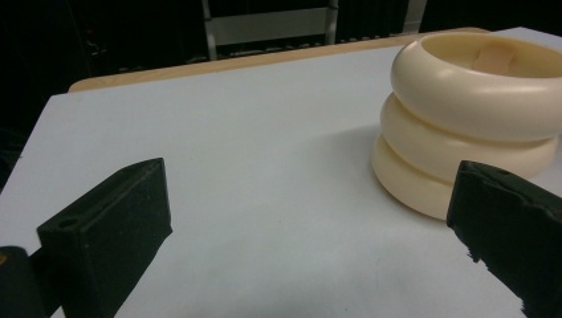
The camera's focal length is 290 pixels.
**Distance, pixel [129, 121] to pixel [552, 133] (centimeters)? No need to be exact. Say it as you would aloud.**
Thirty-three centimetres

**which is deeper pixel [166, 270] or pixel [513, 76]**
Pixel [513, 76]

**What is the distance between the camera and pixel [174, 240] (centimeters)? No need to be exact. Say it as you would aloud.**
Nineteen centimetres

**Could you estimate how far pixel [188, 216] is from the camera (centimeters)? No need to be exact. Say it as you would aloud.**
Twenty centimetres

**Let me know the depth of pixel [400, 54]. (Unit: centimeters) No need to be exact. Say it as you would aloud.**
Eighteen centimetres

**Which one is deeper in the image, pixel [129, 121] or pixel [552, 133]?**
Pixel [129, 121]

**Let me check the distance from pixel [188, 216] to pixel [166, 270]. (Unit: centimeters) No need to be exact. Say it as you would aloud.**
Four centimetres

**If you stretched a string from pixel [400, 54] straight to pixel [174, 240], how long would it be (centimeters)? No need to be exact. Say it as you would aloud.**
Eighteen centimetres

